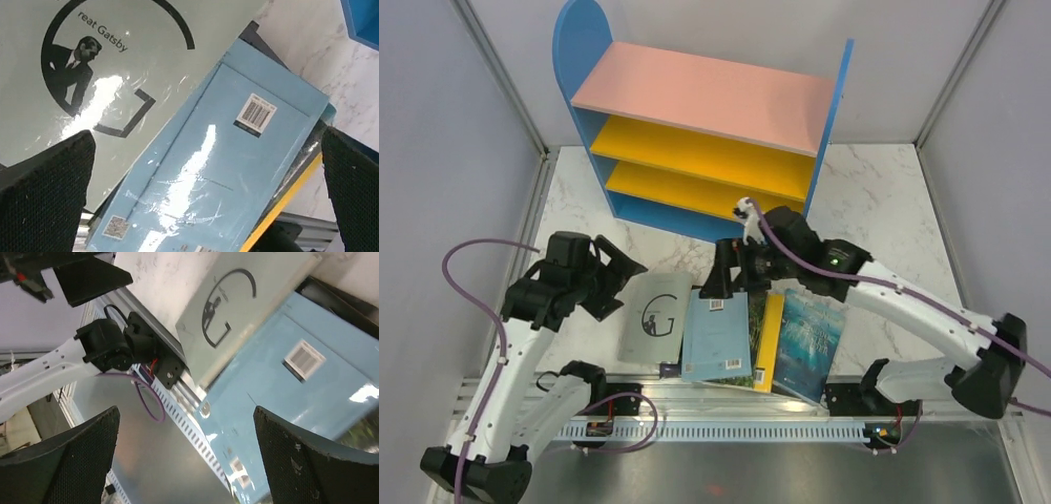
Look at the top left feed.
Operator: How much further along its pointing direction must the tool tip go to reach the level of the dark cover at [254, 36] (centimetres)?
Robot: 18.0 cm or so.
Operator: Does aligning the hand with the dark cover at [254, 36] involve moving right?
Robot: yes
